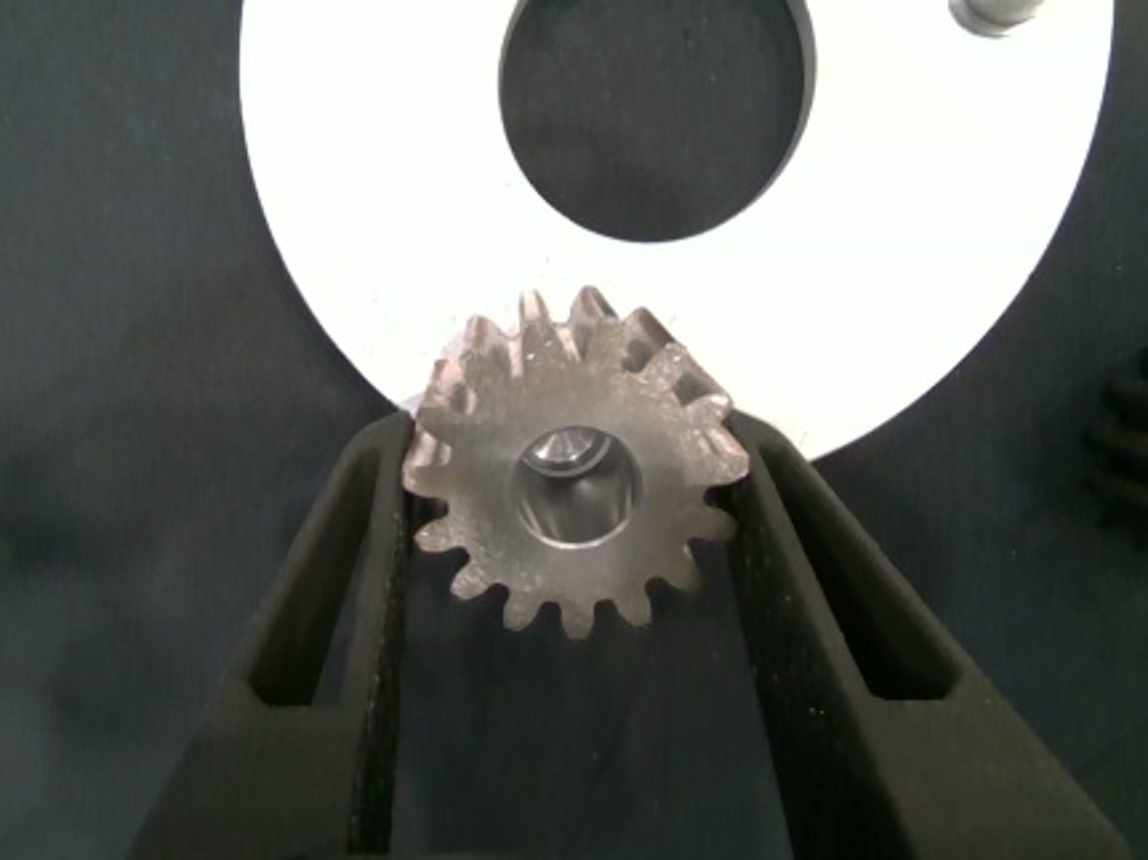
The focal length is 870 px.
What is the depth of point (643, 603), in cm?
10.8
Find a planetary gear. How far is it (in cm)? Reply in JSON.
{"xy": [496, 544], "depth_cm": 10.6}
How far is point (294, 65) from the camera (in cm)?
14.1
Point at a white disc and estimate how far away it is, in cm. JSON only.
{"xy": [390, 294], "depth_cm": 14.9}
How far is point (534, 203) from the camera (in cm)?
14.3
